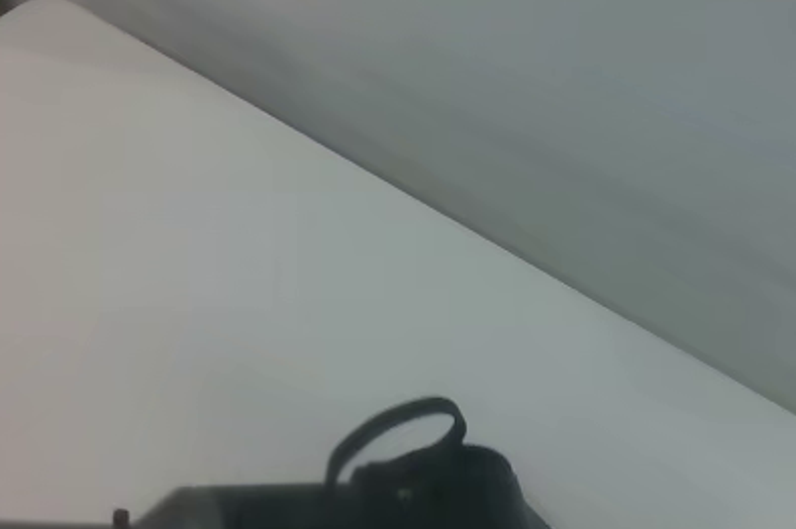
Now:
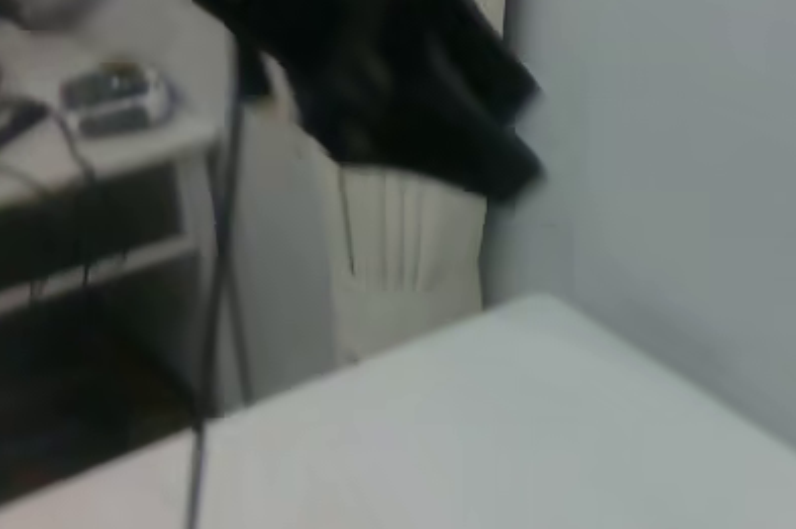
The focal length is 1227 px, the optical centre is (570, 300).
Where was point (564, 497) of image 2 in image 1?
[78, 310]
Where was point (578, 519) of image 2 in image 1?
[98, 338]
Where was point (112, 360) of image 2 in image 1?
out of view
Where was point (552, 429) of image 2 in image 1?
[60, 213]
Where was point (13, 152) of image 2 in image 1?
out of view
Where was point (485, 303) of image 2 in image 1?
[3, 17]
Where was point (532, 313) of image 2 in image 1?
[29, 45]
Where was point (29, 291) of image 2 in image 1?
out of view
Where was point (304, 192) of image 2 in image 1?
out of view
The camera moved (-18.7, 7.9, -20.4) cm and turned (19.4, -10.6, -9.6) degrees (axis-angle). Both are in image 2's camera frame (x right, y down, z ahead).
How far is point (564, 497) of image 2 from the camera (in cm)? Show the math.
In image 1: (78, 310)
Lens distortion: small
Corrected for the turn = (78, 310) rotated by (-19.4, 10.6, 9.6) degrees = (279, 664)
Parallax in x = 279 − 564 = -285 px
Pixels from centre = 279 − 570 = -291 px
Depth = (focal length × move right − pixels from centre × move ahead) ÷ parallax = (1227 × (-18.7) − (-291) × (-20.4)) ÷ (-285) = (-22944.9 − 5936.4) ÷ (-285) = -28881.3 ÷ (-285) = 101.3 cm
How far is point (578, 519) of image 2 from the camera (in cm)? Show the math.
In image 1: (98, 338)
Lens distortion: small
Corrected for the turn = (98, 338) rotated by (-19.4, 10.6, 9.6) degrees = (290, 696)
Parallax in x = 290 − 578 = -288 px
Pixels from centre = 290 − 570 = -280 px
Depth = (focal length × move right − pixels from centre × move ahead) ÷ parallax = (1227 × (-18.7) − (-280) × (-20.4)) ÷ (-288) = (-22944.9 − 5712) ÷ (-288) = -28656.9 ÷ (-288) = 99.5 cm
